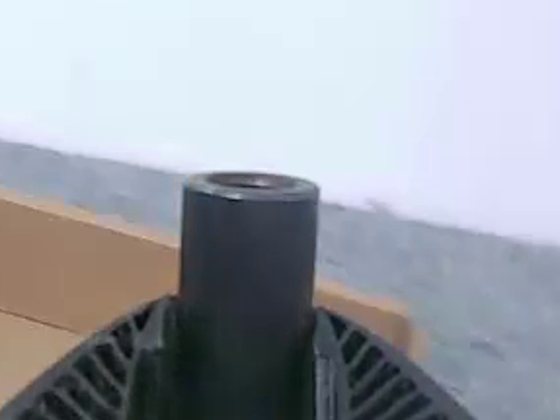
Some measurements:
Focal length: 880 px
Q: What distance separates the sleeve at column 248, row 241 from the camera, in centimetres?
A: 11.2 cm
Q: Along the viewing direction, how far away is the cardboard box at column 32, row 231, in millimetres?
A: 283 mm
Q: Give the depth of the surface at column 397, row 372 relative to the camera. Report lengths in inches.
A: 4.2 in
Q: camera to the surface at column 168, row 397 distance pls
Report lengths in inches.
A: 4.7 in
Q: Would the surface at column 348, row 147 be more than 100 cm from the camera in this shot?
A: no
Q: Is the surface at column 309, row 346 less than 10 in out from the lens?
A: yes
